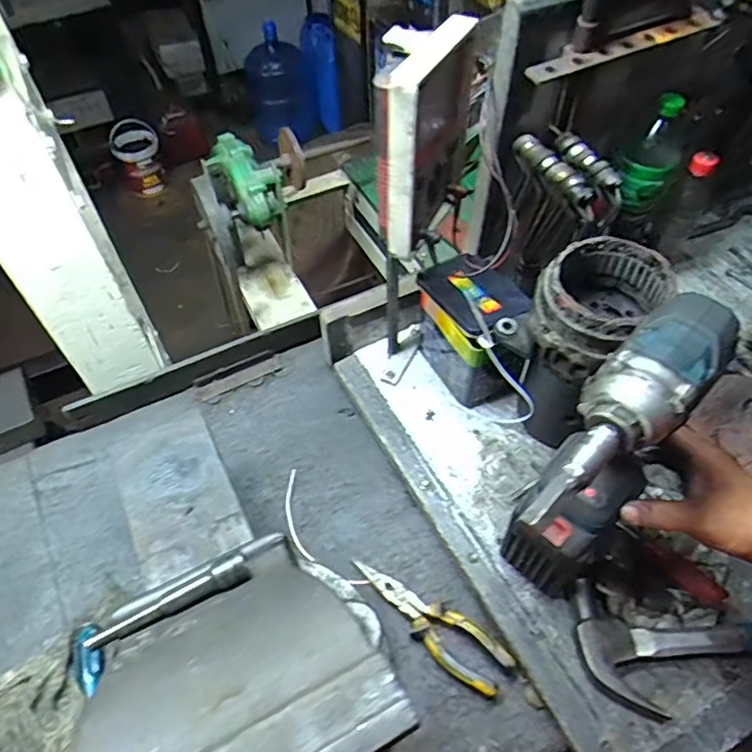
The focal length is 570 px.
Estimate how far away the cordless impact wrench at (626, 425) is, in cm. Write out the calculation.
Edge pixels: (709, 297), (522, 572)
True size across the line of sight ~ 25.4 cm
Size in the image = sqrt((709 - 522)**2 + (572 - 297)**2) = 333 px
Distance from the camera = focal length * true size / size in the image = 570 * 25.4 / 333 = 43.5 cm
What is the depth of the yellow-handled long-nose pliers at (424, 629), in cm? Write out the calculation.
Edge pixels: (360, 561), (505, 669)
True size across the line of sight ~ 18.9 cm
Size in the image = sqrt((505 - 360)**2 + (669 - 561)**2) = 181 px
Distance from the camera = focal length * true size / size in the image = 570 * 18.9 / 181 = 59.5 cm
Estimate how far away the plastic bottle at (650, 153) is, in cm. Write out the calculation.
Edge pixels: (686, 102), (621, 208)
True size across the line of sight ~ 15.2 cm
Size in the image = sqrt((686 - 621)**2 + (208 - 102)**2) = 124 px
Distance from the camera = focal length * true size / size in the image = 570 * 15.2 / 124 = 69.9 cm
